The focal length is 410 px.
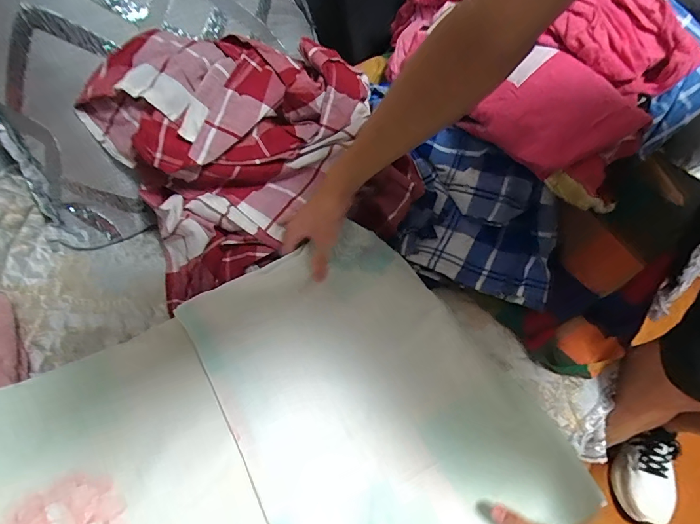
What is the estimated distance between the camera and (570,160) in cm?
51.3

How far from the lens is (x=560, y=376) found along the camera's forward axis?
55.1cm

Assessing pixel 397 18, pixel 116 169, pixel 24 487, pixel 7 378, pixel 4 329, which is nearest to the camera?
pixel 24 487

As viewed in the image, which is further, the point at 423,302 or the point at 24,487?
the point at 423,302

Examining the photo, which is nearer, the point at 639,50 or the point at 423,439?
the point at 423,439

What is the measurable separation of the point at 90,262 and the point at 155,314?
15.0cm

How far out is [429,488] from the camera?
45.1 cm

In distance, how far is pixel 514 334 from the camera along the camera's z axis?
23.09 inches

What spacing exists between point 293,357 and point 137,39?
0.454 metres

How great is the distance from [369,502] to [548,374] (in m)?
0.289

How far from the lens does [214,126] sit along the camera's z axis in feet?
1.691

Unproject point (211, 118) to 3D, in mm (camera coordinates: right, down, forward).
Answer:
(-176, -181, 525)

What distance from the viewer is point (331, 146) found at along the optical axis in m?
0.552

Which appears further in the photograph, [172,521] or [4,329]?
[4,329]

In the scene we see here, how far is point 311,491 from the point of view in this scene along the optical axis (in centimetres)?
44.0

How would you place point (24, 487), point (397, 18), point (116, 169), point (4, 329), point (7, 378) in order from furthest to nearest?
1. point (397, 18)
2. point (116, 169)
3. point (4, 329)
4. point (7, 378)
5. point (24, 487)

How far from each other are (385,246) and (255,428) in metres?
0.277

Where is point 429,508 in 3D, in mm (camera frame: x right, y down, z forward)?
(84, 261, 439)

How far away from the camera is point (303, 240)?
53.9 cm

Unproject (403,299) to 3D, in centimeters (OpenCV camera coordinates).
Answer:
(7.3, 5.1, 56.6)

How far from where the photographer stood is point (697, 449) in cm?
88.6

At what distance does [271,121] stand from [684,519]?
1.087 metres

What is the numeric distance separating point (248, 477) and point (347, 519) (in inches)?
4.55
